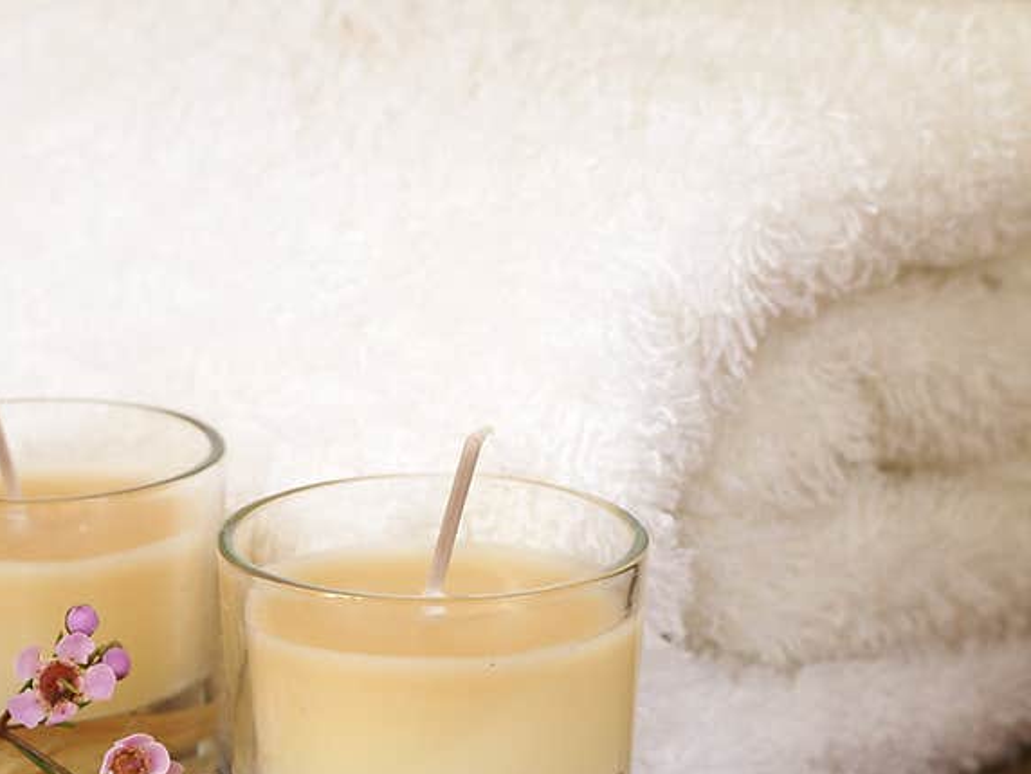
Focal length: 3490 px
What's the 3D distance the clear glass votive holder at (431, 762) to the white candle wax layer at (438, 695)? I'd say 0.9 centimetres.
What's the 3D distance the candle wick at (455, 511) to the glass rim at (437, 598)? I'd say 1.8 centimetres.
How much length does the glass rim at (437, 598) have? About 5.3 centimetres.
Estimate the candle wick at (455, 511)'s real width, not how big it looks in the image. That'd be about 0.2 centimetres.
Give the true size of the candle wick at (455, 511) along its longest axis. It comes to about 2.1 centimetres.
